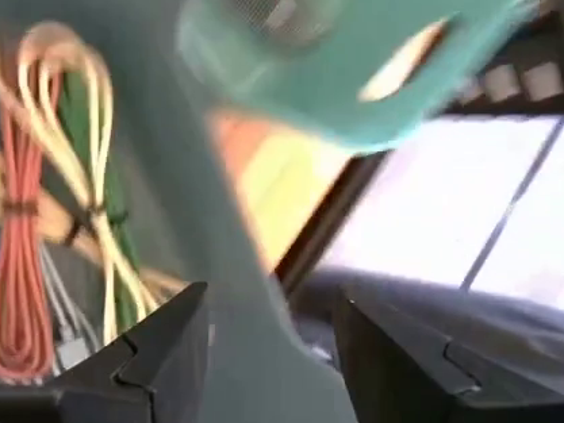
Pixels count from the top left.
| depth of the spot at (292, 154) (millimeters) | 301 |
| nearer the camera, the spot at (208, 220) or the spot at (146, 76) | spot at (146, 76) |
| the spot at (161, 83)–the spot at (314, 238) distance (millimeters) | 161 |
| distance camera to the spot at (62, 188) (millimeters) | 212 |
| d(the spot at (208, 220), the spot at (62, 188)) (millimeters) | 86 |
